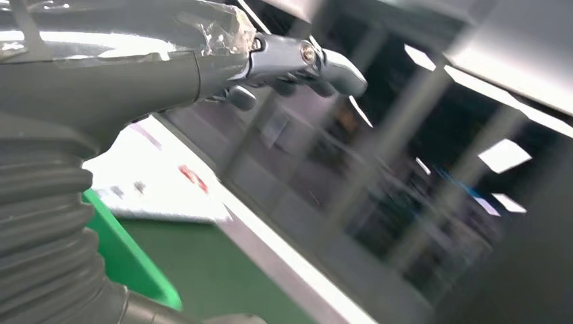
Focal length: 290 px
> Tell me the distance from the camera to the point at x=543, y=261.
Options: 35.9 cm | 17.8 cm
17.8 cm
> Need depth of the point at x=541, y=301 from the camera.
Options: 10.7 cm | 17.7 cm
17.7 cm
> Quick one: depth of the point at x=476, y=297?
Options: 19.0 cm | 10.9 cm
19.0 cm
